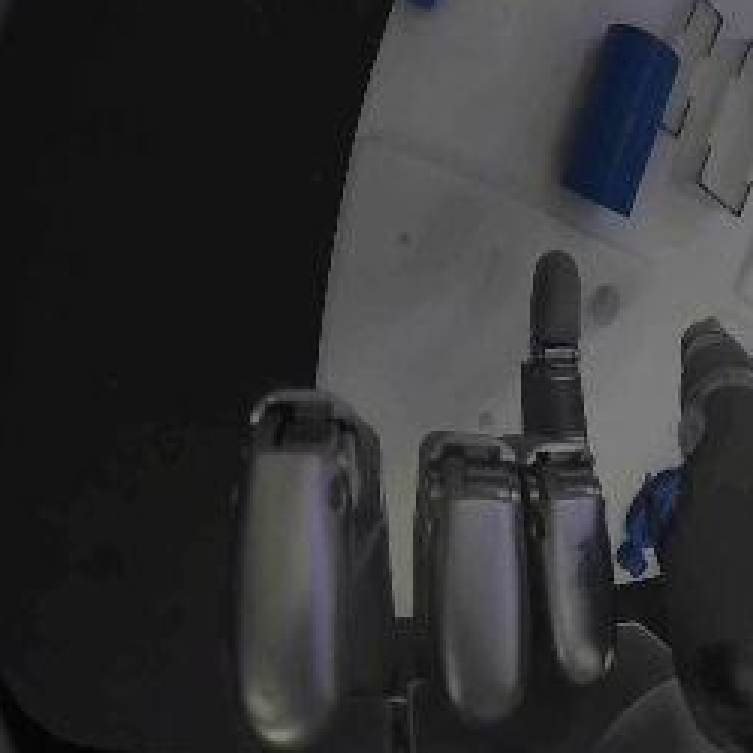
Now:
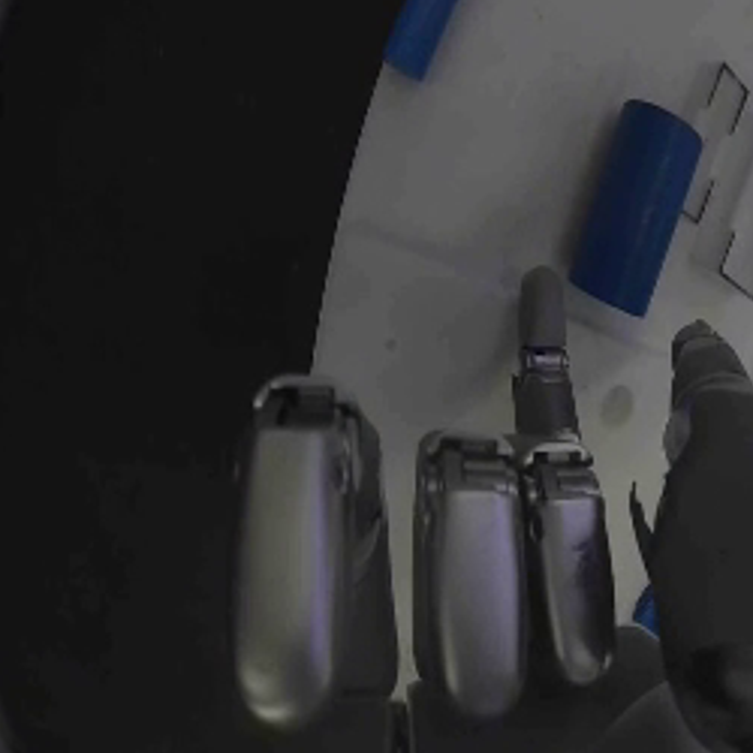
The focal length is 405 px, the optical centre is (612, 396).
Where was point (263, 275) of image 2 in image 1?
[284, 185]
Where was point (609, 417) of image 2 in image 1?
[599, 315]
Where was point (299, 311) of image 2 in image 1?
[317, 217]
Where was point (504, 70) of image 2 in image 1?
[502, 0]
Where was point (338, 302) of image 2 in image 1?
[354, 205]
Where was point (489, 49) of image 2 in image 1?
out of view
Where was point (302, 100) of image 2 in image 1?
[322, 29]
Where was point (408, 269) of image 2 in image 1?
[417, 175]
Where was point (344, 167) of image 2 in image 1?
[360, 86]
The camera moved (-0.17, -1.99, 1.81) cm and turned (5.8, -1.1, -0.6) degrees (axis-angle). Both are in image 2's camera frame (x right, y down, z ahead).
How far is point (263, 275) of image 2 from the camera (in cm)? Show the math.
In image 1: (284, 185)
Lens distortion: too large to triangulate
Depth ≈ 10.5 cm
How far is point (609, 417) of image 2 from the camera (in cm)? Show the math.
In image 1: (599, 315)
Lens distortion: too large to triangulate
Depth ≈ 18.7 cm
